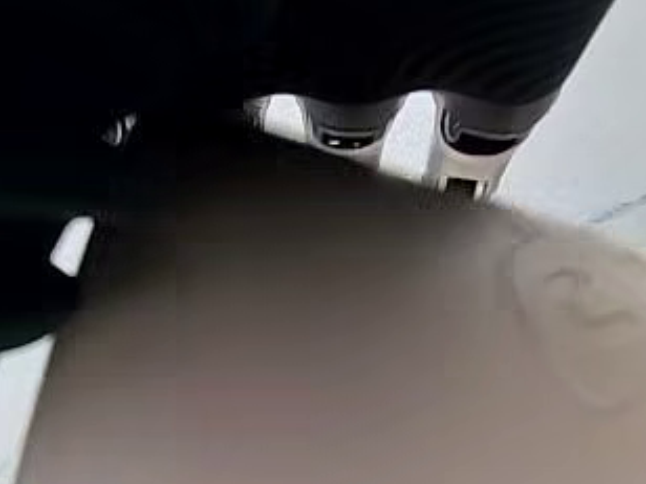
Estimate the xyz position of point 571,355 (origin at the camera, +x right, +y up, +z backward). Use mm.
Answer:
(31, -14, -84)

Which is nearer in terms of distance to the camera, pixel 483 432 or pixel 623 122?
pixel 483 432

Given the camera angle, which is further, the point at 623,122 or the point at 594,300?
the point at 623,122

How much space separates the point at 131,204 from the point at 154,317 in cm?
1.4

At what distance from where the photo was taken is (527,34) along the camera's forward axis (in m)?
0.083

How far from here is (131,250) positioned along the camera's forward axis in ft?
0.258

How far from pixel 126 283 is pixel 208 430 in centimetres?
2.0

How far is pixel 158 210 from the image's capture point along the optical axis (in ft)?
0.268

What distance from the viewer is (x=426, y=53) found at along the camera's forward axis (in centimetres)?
8.4

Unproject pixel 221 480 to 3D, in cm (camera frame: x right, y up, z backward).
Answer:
(-1.2, -2.7, -7.2)

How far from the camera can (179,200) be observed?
83 millimetres

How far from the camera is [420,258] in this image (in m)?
0.088

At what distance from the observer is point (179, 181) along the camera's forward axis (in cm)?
8.4

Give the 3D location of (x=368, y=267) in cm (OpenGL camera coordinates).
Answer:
(0.6, -0.3, -8.7)

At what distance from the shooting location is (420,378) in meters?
0.080

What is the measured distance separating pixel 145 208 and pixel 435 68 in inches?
1.53

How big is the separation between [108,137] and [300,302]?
32 mm

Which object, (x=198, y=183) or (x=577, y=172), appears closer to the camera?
(x=198, y=183)

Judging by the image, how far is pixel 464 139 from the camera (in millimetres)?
127

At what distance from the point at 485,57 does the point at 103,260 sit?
0.167ft

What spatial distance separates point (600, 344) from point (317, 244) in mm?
38
